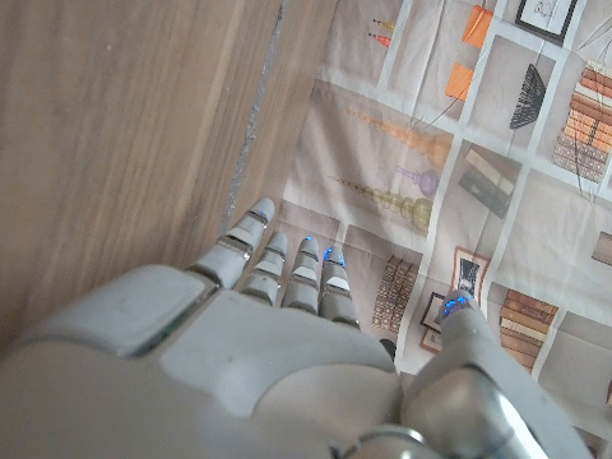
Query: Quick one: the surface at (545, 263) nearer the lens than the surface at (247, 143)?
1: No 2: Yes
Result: 1
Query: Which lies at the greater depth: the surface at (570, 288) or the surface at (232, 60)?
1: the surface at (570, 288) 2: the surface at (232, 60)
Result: 1
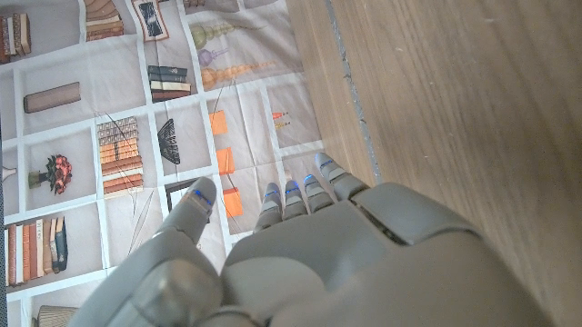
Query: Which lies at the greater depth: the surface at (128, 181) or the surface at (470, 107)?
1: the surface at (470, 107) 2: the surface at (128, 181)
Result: 2
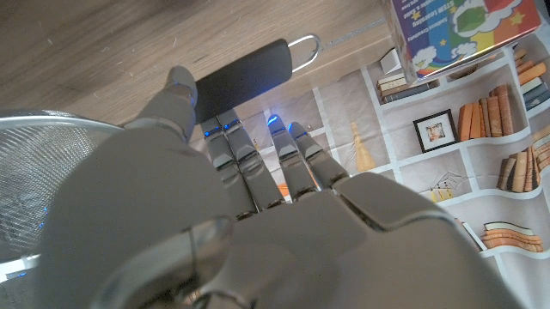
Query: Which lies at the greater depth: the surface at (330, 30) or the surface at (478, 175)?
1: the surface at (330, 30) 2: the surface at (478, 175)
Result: 2
